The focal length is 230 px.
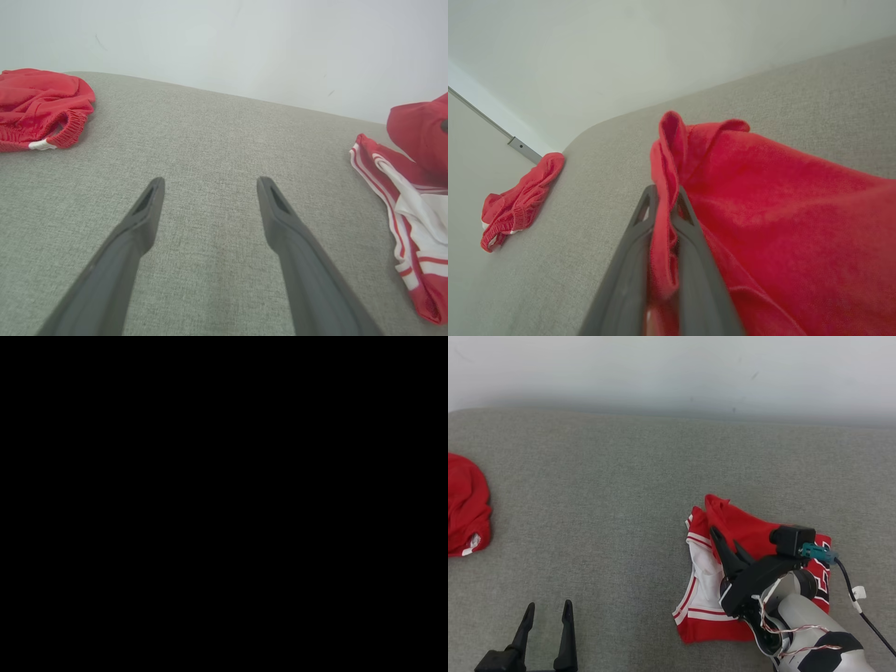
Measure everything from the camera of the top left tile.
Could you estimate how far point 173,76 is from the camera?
57.3 cm

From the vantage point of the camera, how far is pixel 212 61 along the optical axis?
1.808 ft

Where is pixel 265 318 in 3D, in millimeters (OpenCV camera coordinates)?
(27, 97, 141)

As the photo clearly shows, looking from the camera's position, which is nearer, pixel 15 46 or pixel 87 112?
pixel 87 112

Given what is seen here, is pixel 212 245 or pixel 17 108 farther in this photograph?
pixel 17 108

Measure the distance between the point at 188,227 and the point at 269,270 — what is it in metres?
0.07

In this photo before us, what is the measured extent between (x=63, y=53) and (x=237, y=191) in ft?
2.03

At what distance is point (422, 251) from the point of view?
0.18m

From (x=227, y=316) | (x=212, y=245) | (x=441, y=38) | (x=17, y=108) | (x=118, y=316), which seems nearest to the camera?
(x=118, y=316)

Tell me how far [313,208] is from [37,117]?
28.5 centimetres

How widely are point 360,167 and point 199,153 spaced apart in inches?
7.22

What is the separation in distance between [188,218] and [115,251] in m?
0.12

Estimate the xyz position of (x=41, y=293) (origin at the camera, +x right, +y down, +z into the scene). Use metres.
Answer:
(-0.113, 0.078, 0.125)

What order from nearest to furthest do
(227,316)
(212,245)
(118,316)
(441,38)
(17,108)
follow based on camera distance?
(118,316) < (227,316) < (212,245) < (17,108) < (441,38)

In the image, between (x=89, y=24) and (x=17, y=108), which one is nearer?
(x=17, y=108)

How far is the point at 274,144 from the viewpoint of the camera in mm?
283

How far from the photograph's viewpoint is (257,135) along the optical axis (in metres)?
0.29

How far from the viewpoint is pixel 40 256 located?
5.46 inches

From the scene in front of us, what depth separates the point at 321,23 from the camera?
50.4 centimetres

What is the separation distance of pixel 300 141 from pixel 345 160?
0.06 m

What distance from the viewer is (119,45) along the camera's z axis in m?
0.53

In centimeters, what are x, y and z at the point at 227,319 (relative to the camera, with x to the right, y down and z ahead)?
(0.2, 9.6, 13.7)

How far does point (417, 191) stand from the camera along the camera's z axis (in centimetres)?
20.2
